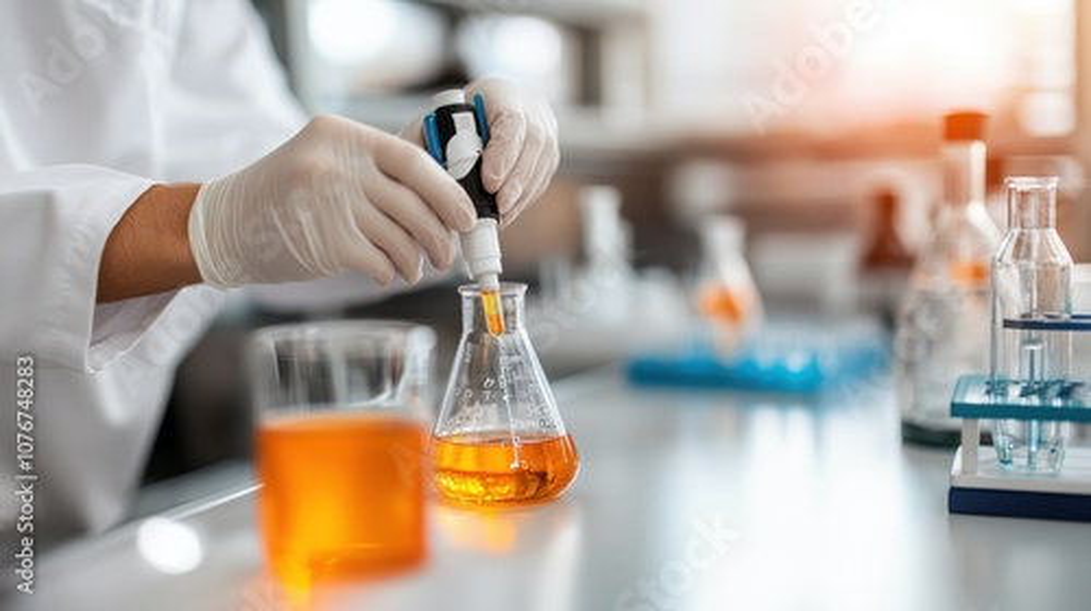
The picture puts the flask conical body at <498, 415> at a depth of 102.7 cm.
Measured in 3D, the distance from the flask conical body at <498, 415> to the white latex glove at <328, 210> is 15.7 cm.
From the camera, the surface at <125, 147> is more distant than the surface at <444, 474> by 26.1 cm.
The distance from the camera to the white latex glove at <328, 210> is 98.2 cm.
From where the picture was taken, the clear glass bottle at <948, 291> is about 127.6 cm away.
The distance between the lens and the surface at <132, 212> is 102.5 cm.
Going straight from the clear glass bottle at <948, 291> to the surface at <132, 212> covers 59.0 cm.
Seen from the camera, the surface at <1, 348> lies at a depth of 104.8 cm.
